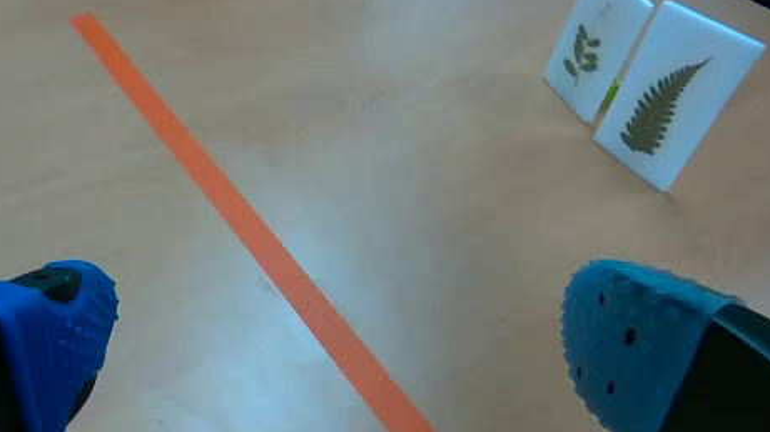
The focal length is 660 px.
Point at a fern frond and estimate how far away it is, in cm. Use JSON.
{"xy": [673, 99], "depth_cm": 41.5}
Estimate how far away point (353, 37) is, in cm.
51.8
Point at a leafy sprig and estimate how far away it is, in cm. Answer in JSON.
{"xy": [588, 45], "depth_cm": 47.7}
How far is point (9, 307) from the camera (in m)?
0.088
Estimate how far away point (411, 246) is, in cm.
38.4
